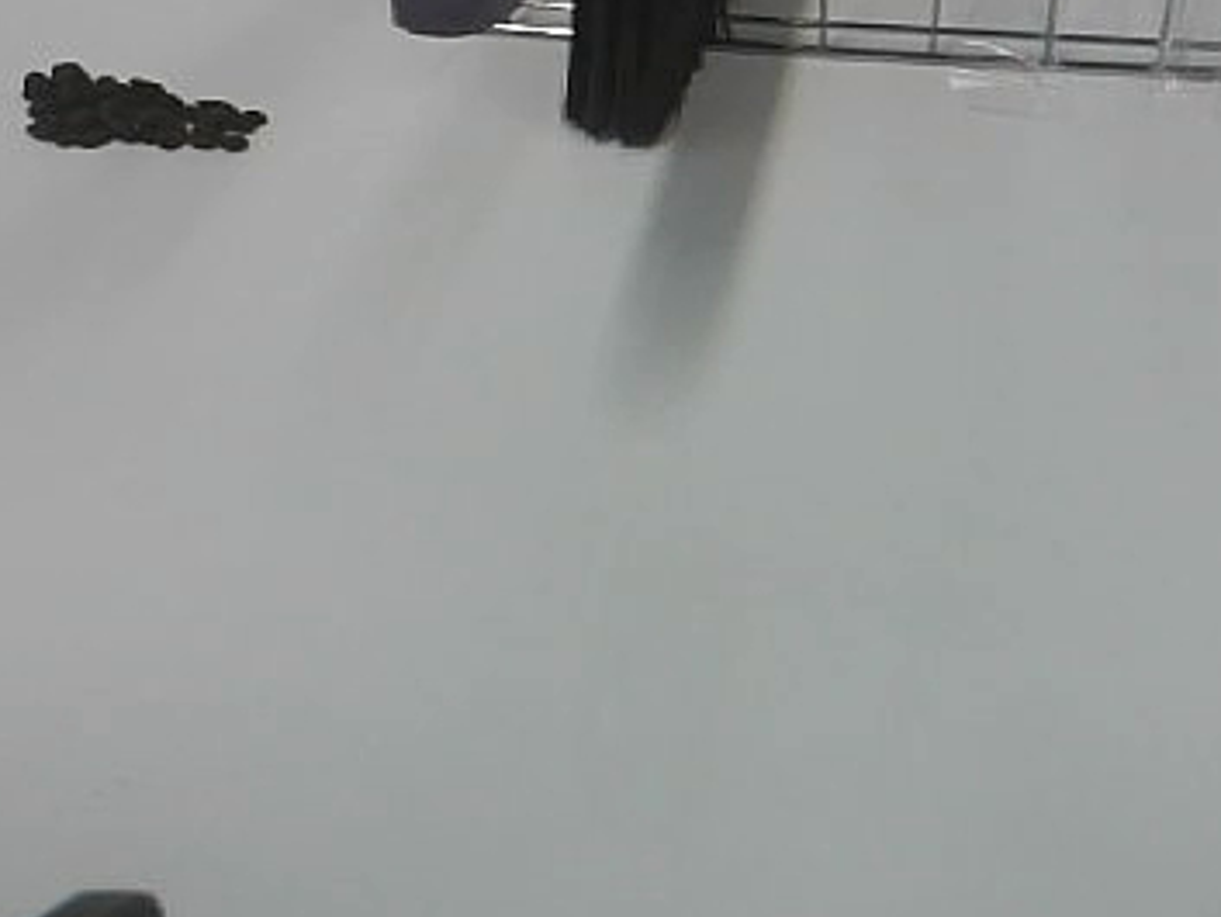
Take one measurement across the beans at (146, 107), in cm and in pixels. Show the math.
Real size ≈ 7.7 cm
Edge pixels: (25, 104), (260, 111)
Size in pixels = √((260 − 25)² + (111 − 104)²) = 235 px
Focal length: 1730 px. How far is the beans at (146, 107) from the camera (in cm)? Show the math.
Depth = focal length × real size ÷ size in pixels = 1730 × 7.7 ÷ 235 = 56.7 cm
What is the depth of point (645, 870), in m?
0.385
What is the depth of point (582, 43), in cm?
53.7
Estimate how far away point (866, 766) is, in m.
0.399
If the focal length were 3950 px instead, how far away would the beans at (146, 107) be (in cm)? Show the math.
Depth = focal length × real size ÷ size in pixels = 3950 × 7.7 ÷ 235 = 129.4 cm
